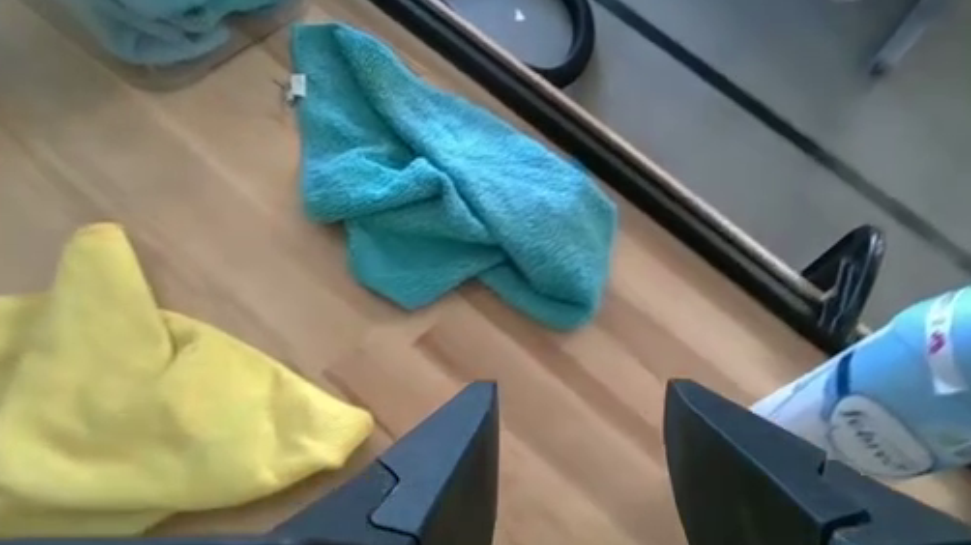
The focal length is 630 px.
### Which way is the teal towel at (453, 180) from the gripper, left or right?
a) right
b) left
b) left

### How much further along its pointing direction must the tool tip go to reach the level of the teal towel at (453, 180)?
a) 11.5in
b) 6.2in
a) 11.5in

